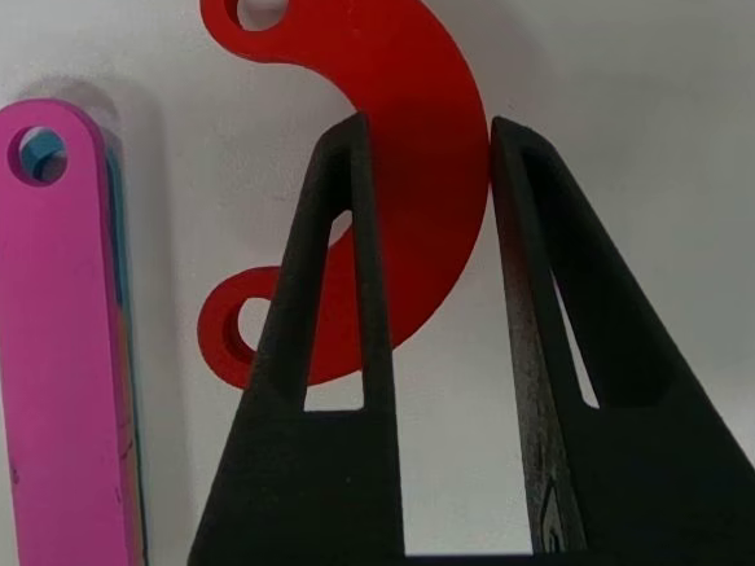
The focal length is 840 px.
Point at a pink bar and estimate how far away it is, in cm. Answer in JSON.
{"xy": [62, 352], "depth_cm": 13.8}
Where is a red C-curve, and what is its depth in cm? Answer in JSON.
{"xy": [356, 33], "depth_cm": 13.2}
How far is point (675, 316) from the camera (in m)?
0.143
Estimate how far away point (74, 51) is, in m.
0.143
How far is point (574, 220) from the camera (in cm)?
10.7
